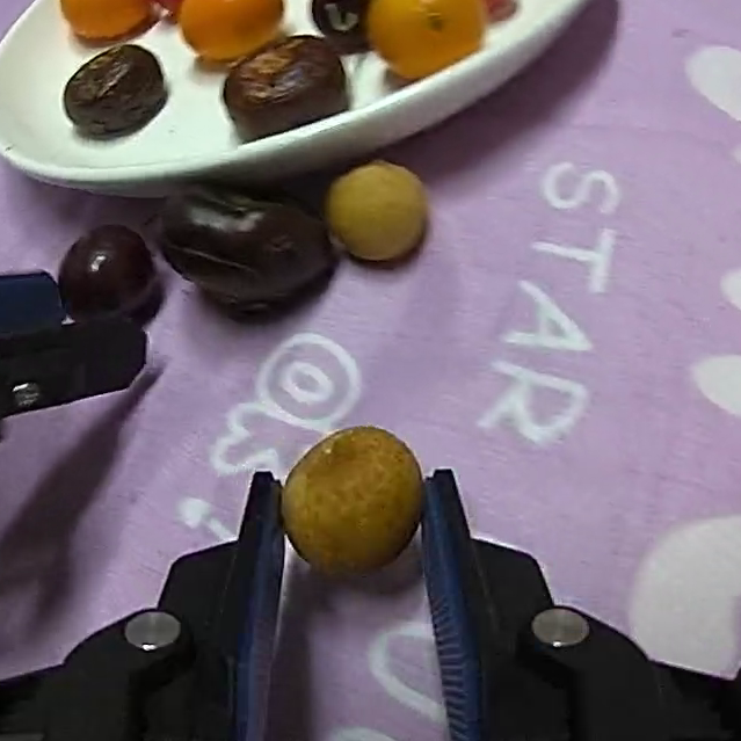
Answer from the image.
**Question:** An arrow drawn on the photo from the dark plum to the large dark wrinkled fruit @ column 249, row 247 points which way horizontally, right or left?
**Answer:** right

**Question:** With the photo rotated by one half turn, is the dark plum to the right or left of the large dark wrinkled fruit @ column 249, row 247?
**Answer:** right

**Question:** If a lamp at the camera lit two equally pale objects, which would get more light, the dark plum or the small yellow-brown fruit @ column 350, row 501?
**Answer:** the small yellow-brown fruit

